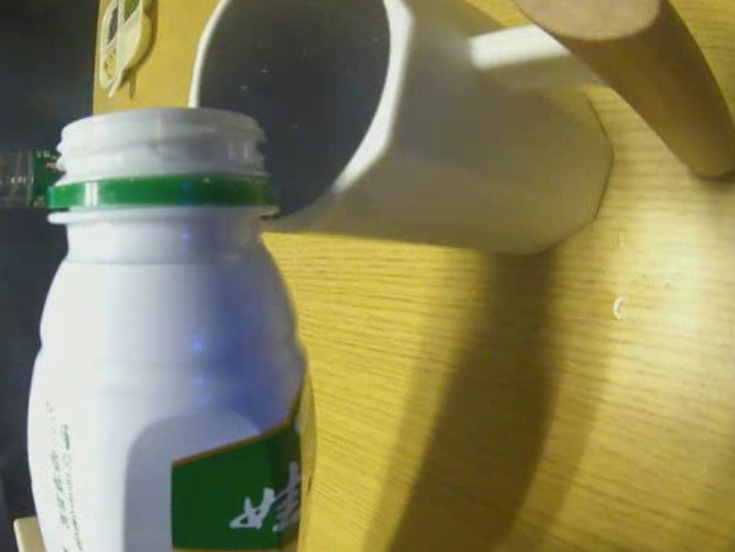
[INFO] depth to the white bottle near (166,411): 66mm
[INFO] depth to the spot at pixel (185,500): 67mm
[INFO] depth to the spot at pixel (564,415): 159mm
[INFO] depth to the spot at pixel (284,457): 77mm
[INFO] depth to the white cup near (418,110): 91mm
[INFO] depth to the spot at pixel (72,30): 711mm
